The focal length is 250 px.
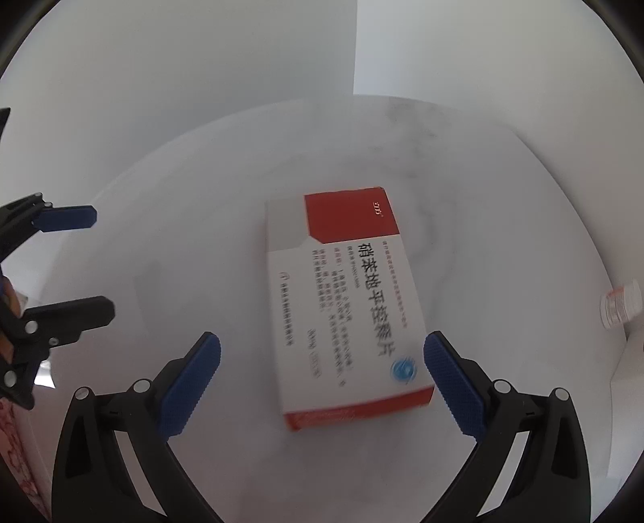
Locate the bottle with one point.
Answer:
(620, 306)

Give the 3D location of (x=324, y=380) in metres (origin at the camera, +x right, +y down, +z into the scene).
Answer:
(0.001, 0.059, 0.117)

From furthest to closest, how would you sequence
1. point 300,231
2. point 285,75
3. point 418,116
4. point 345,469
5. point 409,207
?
point 285,75, point 418,116, point 409,207, point 300,231, point 345,469

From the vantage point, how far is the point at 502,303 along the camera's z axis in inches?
5.02

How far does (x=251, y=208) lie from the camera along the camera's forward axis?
18.6cm

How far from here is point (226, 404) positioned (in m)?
0.113

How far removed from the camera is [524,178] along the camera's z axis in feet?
0.550

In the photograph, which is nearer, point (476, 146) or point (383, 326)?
point (383, 326)

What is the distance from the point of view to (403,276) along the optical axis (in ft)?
0.451

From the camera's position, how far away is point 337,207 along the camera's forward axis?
15.7 centimetres

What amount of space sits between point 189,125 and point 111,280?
0.552 meters

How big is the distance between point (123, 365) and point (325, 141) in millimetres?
260

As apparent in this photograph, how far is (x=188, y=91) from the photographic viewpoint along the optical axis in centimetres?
43.7

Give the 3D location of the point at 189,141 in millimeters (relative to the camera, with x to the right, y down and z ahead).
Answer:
(-150, -140, 227)

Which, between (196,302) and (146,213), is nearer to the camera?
(196,302)

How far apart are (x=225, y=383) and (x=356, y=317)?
3.19 inches

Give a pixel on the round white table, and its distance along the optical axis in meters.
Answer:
(181,262), 0.167 meters

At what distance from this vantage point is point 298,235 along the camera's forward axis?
149mm

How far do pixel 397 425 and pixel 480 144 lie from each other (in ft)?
0.802
